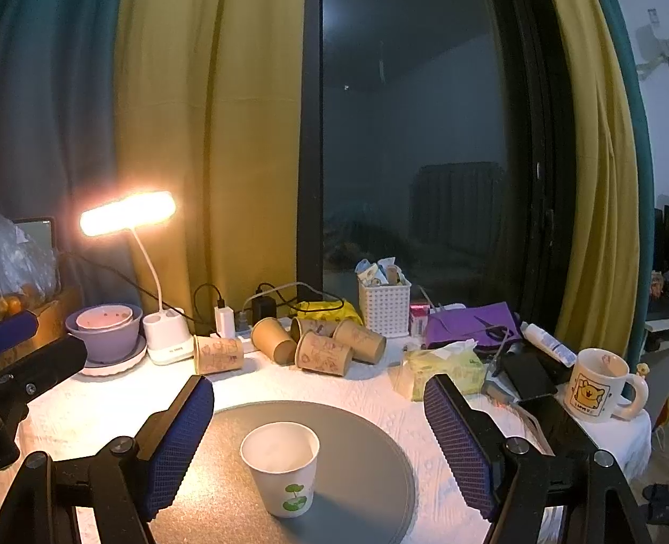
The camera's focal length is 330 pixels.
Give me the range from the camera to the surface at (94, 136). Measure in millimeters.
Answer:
467
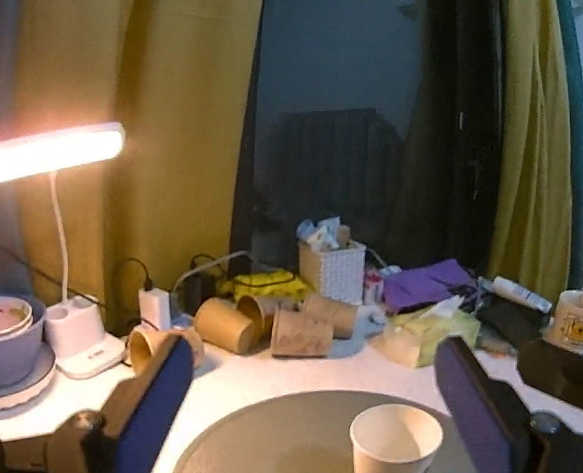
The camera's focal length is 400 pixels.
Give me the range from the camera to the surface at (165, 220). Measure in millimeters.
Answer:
582
